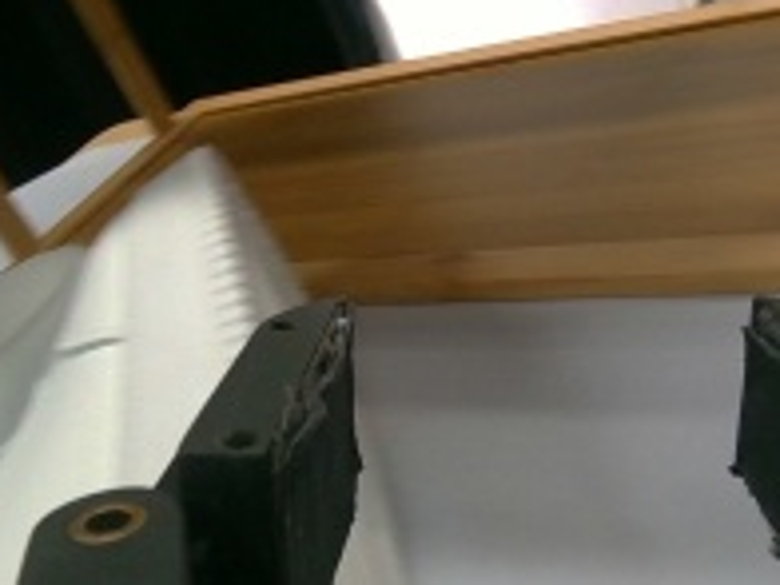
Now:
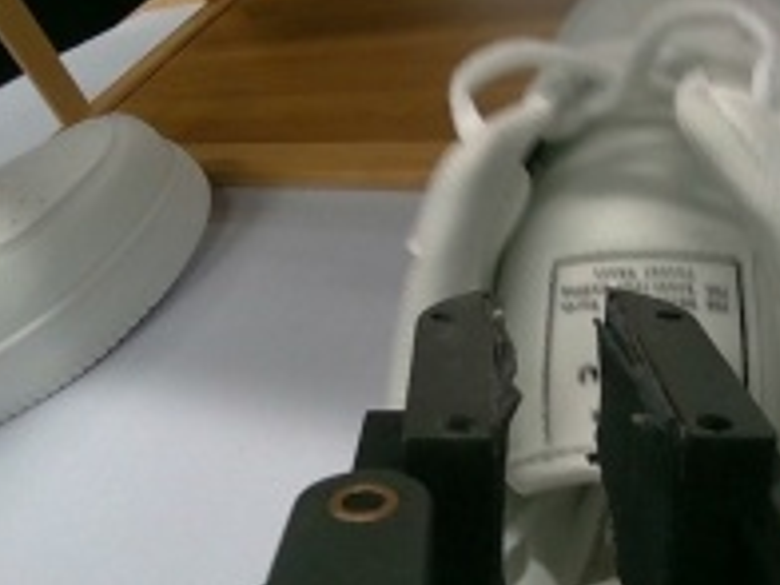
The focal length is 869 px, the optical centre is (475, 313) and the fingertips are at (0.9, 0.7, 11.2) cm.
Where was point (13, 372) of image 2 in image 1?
out of view
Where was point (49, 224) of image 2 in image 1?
[5, 358]
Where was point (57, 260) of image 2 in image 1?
[13, 393]
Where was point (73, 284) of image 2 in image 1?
[29, 415]
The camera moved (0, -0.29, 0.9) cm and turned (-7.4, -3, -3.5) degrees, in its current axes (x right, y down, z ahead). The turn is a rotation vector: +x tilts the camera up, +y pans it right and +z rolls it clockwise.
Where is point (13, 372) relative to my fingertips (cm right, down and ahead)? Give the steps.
In image 1: out of view, so can't triangulate
Estimated depth ≈ 31.2 cm
Right of the camera = (x − centre x) × depth / focal length = (13 − 475) × 31.2 / 869 = -16.6 cm
Down from the camera = (y − centre y) × depth / focal length = (372 − 313) × 31.2 / 869 = 2.1 cm
From the fingertips = (right, down, depth) − fingertips = (-16.6, 2.1, 31.2) − (0.9, 0.7, 11.2) = (-17.5, 1.4, 20.0) cm
Between the fingers? no
